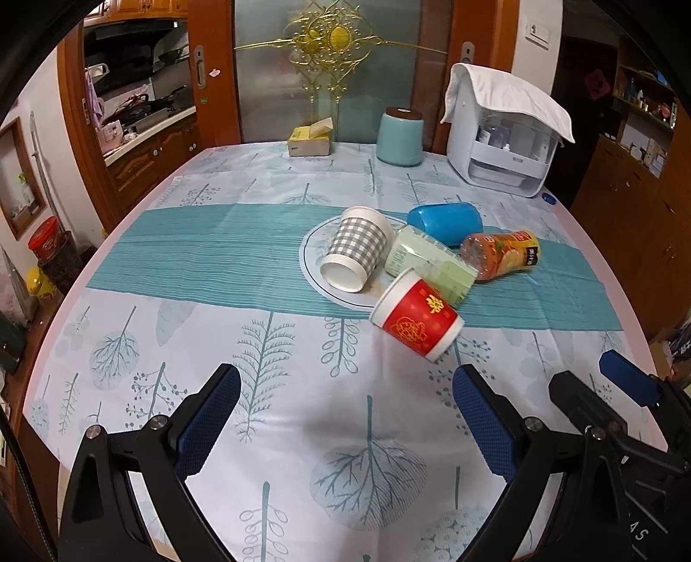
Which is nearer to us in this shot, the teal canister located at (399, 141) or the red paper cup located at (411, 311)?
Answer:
The red paper cup
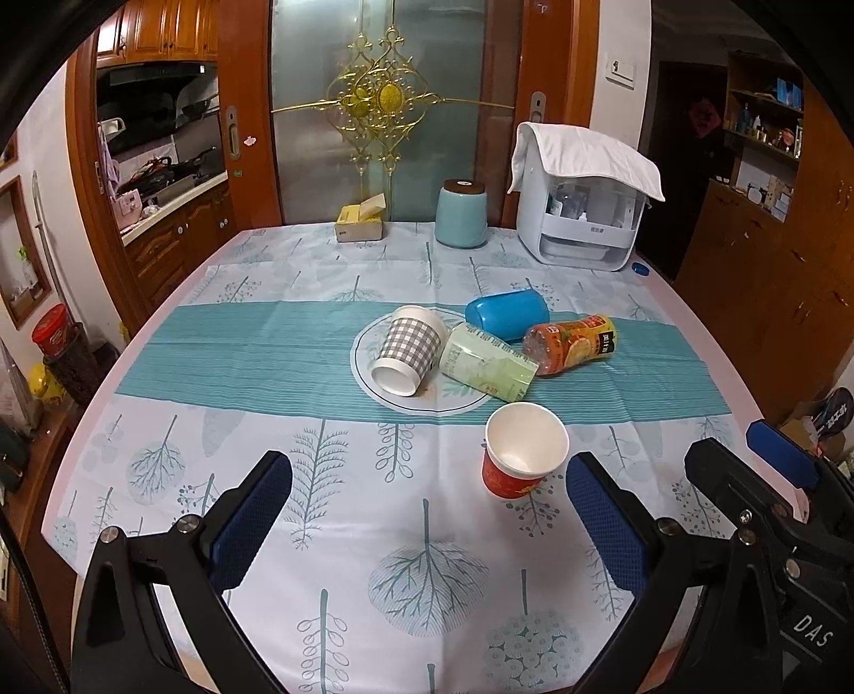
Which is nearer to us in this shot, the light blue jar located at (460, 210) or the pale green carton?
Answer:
The pale green carton
